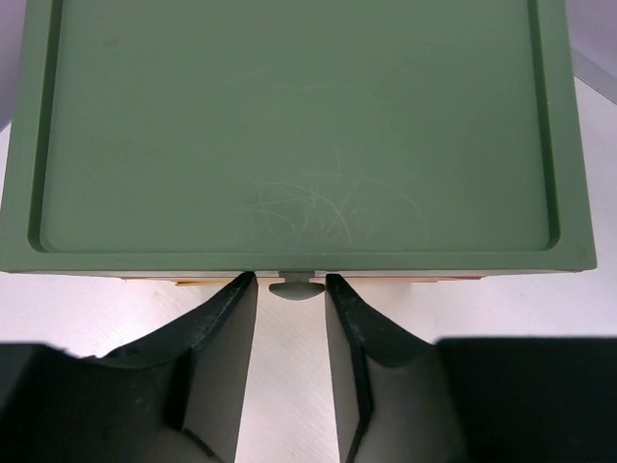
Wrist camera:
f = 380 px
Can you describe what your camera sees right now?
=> A green box-like object with a raised rim and a scratched, recessed top fills the upper part of the view. My two dark gripper fingers reach in from the bottom, on either side of a small knob at its front edge. It all sits above a pale surface.
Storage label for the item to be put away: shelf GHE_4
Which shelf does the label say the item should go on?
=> Shelf GHE_4.
What's the z-distance of the spot at column 382, row 334 from the camera?
=> 8.5 cm
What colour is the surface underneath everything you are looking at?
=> The surface is white or very pale, with a slight pinkish tint.
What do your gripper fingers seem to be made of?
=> Dark plastic, by the look of it.
What's the camera depth reading for the spot at column 114, row 210?
=> 11.4 cm
Report the depth value at the small knob at column 295, row 288.
=> 14.1 cm
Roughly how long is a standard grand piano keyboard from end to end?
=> A standard 88-key piano keyboard is a little over 1.2 metres long.
